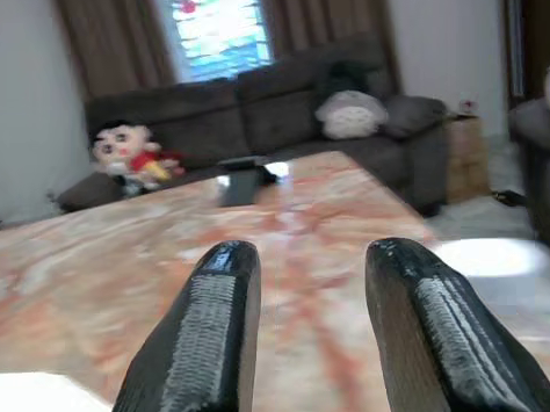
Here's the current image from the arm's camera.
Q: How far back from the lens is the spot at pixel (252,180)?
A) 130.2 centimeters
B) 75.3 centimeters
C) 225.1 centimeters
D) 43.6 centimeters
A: B
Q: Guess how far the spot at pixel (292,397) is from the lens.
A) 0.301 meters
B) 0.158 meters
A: A
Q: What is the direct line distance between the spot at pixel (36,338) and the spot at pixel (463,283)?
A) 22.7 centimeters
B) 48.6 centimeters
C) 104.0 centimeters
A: B
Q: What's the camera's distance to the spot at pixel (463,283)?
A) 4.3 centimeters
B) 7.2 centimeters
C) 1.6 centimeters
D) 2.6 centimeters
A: B
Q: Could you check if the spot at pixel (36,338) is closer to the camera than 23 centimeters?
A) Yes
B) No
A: B
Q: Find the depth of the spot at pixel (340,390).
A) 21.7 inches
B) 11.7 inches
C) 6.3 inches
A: B
